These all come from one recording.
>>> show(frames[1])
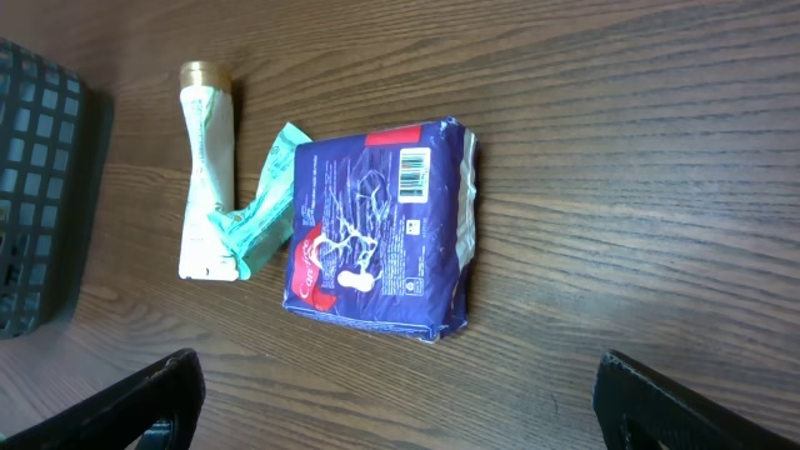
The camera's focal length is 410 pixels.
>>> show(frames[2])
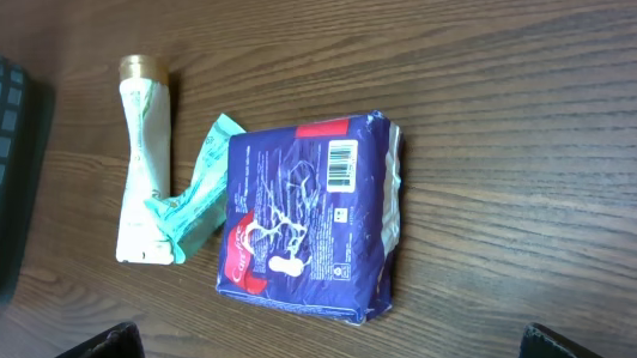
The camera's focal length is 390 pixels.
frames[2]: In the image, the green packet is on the left.
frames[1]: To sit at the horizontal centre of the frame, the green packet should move right.
